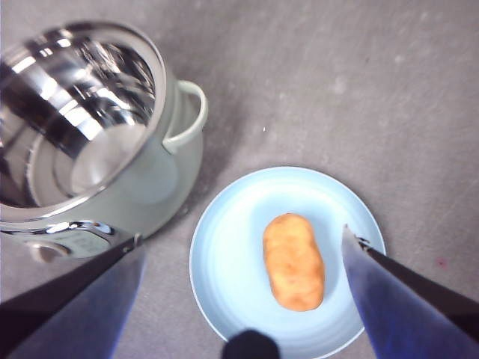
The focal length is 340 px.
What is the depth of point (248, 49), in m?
0.509
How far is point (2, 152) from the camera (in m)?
0.381
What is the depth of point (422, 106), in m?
0.416
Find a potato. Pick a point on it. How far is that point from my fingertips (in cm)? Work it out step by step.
Where the fingertips would meet: pixel (245, 243), depth ≈ 13.4 cm
Potato: pixel (293, 260), depth ≈ 31.2 cm
Ahead = object depth − fingertip depth = 31.2 − 13.4 = 17.8 cm
Right of the fingertips ≈ 4.5 cm
Down from the fingertips ≈ 5.0 cm
Straight-line distance = √(ahead² + right² + down²) = √(17.8² + 4.5² + 5.0²) = 19.0 cm
